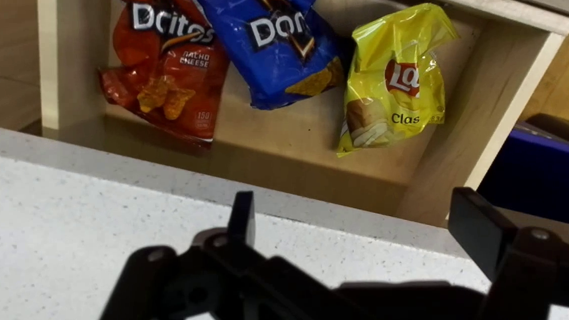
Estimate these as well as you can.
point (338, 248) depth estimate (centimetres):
26.7
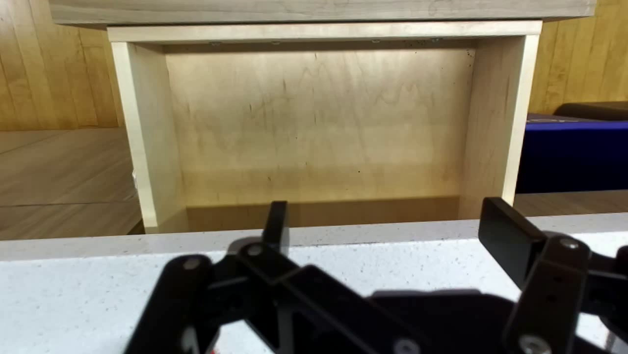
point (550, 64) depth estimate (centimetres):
106.4
